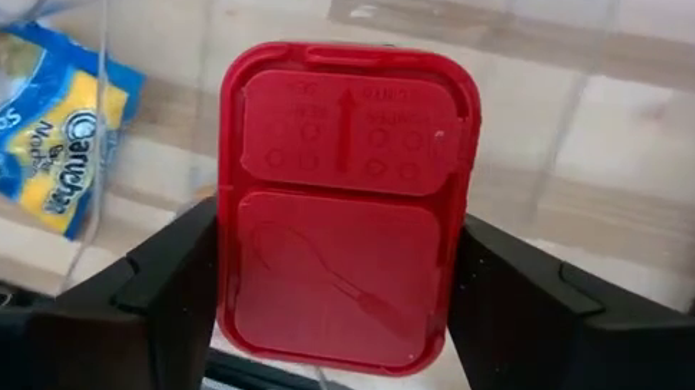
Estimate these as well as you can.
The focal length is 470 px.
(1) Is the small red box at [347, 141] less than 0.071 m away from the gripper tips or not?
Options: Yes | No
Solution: Yes
